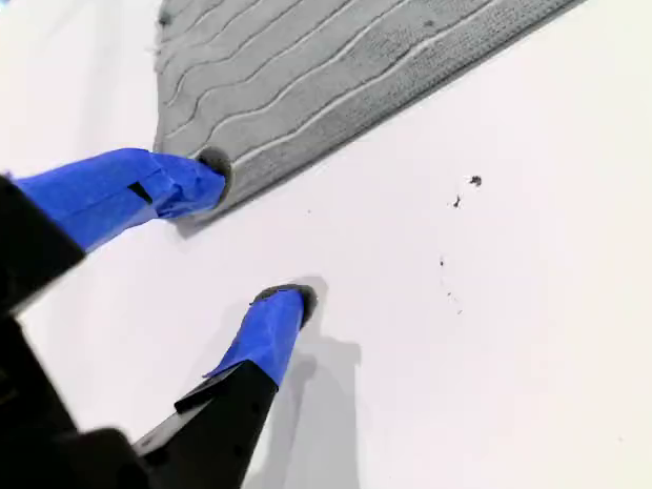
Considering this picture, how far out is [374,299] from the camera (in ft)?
0.518

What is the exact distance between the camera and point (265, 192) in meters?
0.207

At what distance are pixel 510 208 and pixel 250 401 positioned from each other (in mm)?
95

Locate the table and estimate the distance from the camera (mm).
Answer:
(497, 327), 134 mm

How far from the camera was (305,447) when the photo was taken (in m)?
0.153

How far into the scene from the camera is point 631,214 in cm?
12.5

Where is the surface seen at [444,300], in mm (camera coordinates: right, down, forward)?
(36, 17, 145)

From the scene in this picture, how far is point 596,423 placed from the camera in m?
0.115

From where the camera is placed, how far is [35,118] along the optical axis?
0.395 m

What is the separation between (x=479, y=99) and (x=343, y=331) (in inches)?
3.63

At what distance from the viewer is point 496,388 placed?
0.128 metres

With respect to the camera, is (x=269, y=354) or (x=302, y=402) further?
(x=302, y=402)

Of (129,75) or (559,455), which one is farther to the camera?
(129,75)

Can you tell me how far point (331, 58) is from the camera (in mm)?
210

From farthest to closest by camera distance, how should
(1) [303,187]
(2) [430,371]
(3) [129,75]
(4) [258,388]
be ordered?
(3) [129,75]
(1) [303,187]
(2) [430,371]
(4) [258,388]

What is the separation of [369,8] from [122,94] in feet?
0.644

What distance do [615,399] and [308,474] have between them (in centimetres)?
9.0

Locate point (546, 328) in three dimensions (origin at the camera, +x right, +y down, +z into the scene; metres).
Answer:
(0.059, 0.023, 0.127)
